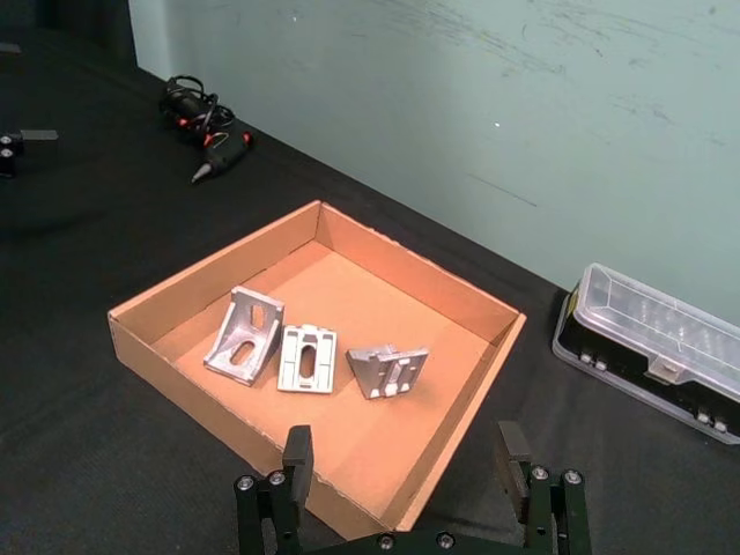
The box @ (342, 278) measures 20 cm across.
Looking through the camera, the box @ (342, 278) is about 39 cm away.
